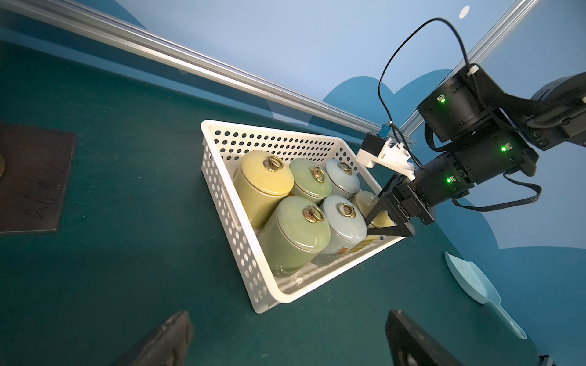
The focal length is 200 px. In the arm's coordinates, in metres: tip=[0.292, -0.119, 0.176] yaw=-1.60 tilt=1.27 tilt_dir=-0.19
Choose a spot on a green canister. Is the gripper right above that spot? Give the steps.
Green canister: pixel (294, 237)
Going straight down, the gripper lands at: (213, 363)
Error right in the image ≈ 0.047 m
Error up in the image ≈ 0.101 m
Image right, in the arm's axes = (cos(yaw), sin(yaw)) = (cos(-1.60), sin(-1.60)) = (-0.029, -1.000)
Image up, in the arm's axes = (-sin(yaw), cos(yaw)) = (1.000, -0.029)
Move = error right × image right + error up × image up = 0.047 × (-0.029, -1.000) + 0.101 × (1.000, -0.029) = (0.100, -0.050) m
Target = tip + move = (0.292, -0.119) + (0.100, -0.050) = (0.392, -0.169) m
Distance to move = √(0.100² + (-0.050)²) = 0.112 m
Lined up (within 0.02 m)? 0.112 ≥ 0.02, so no
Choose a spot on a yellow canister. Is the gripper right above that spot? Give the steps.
Yellow canister: pixel (263, 178)
Going straight down, the gripper lands at: (213, 363)
Error right in the image ≈ 0.002 m
Error up in the image ≈ 0.166 m
Image right, in the arm's axes = (cos(yaw), sin(yaw)) = (cos(-1.60), sin(-1.60)) = (-0.029, -1.000)
Image up, in the arm's axes = (-sin(yaw), cos(yaw)) = (1.000, -0.029)
Move = error right × image right + error up × image up = 0.002 × (-0.029, -1.000) + 0.166 × (1.000, -0.029) = (0.166, -0.007) m
Target = tip + move = (0.292, -0.119) + (0.166, -0.007) = (0.458, -0.126) m
Distance to move = √(0.166² + (-0.007)²) = 0.166 m
Lined up (within 0.02 m)? 0.166 ≥ 0.02, so no
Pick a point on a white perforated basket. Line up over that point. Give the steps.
White perforated basket: pixel (229, 139)
Going straight down, the gripper lands at: (213, 363)
Error right in the image ≈ -0.052 m, ignoring height (the point only appears right of the landing spot because of the viewpoint)
Error up in the image ≈ 0.256 m
Image right, in the arm's axes = (cos(yaw), sin(yaw)) = (cos(-1.60), sin(-1.60)) = (-0.029, -1.000)
Image up, in the arm's axes = (-sin(yaw), cos(yaw)) = (1.000, -0.029)
Move = error right × image right + error up × image up = -0.052 × (-0.029, -1.000) + 0.256 × (1.000, -0.029) = (0.258, 0.045) m
Target = tip + move = (0.292, -0.119) + (0.258, 0.045) = (0.550, -0.074) m
Distance to move = √(0.258² + 0.045²) = 0.262 m
Lined up to begin with (within 0.02 m)? 0.262 ≥ 0.02, so no
